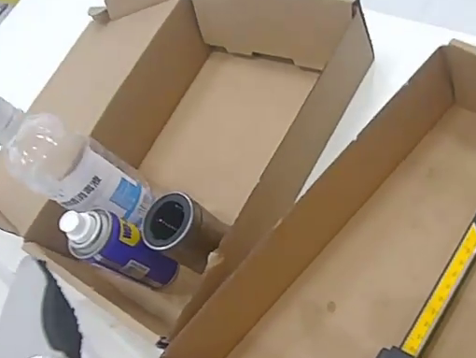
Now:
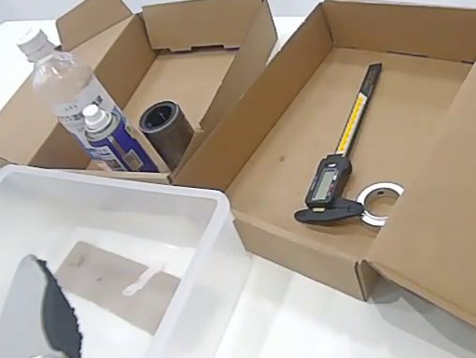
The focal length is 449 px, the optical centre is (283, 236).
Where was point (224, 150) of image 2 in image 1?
[247, 293]
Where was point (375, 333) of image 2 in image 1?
out of view
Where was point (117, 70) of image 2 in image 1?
[151, 83]
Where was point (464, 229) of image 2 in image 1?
out of view
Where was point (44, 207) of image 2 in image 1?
hidden
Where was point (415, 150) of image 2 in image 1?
out of view
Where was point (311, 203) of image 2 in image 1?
out of view
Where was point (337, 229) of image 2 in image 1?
out of view
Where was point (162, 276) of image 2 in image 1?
out of view
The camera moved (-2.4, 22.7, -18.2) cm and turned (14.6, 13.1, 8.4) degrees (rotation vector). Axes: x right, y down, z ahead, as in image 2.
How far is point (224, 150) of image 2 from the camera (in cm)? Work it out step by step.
Same point in image 1: (247, 293)
Lens distortion: small
With the camera's turn undone = (247, 293) rotated by (-14.6, -13.1, -8.4) degrees = (152, 435)
Shift in y = 435 - 150 = 285 px
Pixels from centre = 435 - 236 = 199 px
Depth = (focal length * move down - pixels from centre * move ahead) / shift = (449 * 22.7 - 199 * (-18.2)) / 285 = (10192.3 - (-3621.8)) / 285 = 13814.1 / 285 = 48.5 cm
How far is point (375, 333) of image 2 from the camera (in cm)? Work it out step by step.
Same point in image 1: out of view, so can't triangulate
Estimated depth ~ 37.0 cm
